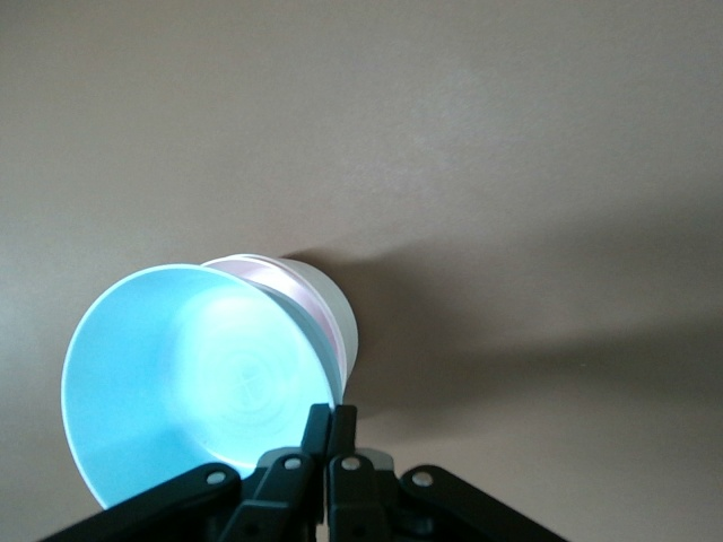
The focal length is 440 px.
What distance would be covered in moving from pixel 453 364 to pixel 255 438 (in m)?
0.125

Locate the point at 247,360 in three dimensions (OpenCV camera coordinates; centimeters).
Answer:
(-5.4, 4.1, 20.3)

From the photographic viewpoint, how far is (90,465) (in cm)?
16.7

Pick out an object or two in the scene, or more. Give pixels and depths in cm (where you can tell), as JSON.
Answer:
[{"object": "pink bowl", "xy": [295, 289]}, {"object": "blue bowl", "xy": [193, 378], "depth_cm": 20.3}, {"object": "white bowl", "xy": [336, 311], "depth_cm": 25.1}]

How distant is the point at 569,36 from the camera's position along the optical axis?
213mm

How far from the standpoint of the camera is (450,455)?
0.280m

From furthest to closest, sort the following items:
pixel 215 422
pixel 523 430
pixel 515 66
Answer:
pixel 523 430, pixel 515 66, pixel 215 422

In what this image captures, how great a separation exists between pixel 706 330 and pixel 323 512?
0.206 m

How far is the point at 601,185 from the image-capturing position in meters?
0.220

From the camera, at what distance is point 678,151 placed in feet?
0.675

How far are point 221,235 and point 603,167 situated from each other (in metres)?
0.244

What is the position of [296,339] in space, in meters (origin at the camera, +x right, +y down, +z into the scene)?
(-0.031, 0.030, 0.198)

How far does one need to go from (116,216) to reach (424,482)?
1.110 feet

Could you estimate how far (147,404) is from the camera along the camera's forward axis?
0.193 m

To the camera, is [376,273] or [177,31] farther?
[177,31]

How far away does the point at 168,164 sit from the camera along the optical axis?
32.1 centimetres

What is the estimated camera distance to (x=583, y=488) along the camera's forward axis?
252 millimetres

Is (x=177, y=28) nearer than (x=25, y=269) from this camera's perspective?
Yes
